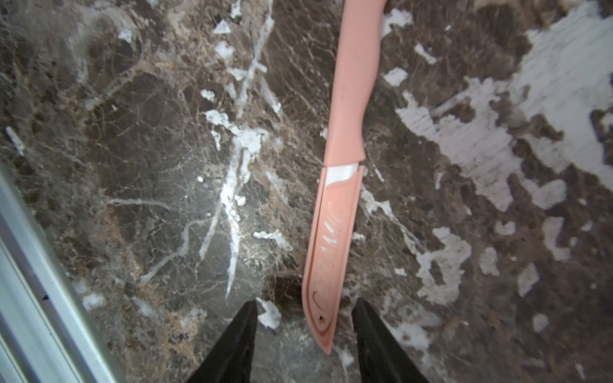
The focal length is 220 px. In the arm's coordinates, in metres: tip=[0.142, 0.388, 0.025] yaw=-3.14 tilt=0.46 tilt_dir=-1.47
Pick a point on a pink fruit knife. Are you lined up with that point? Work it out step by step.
Pink fruit knife: pixel (356, 68)
Going straight down, the gripper lands at: (306, 304)
Gap right in the image ≈ 0.021 m
Gap up in the image ≈ 0.102 m
Image right, in the arm's axes = (cos(yaw), sin(yaw)) = (cos(-3.14), sin(-3.14)) = (-1.000, -0.002)
Image up, in the arm's axes = (-sin(yaw), cos(yaw)) = (0.002, -1.000)
Move = gap right × image right + gap up × image up = 0.021 × (-1.000, -0.002) + 0.102 × (0.002, -1.000) = (-0.021, -0.102) m
Goal = tip + move = (0.142, 0.388) + (-0.021, -0.102) = (0.121, 0.286) m
Distance to move = √((-0.021)² + (-0.102)²) = 0.104 m
Lined up (within 0.02 m)? 0.104 ≥ 0.02, so no
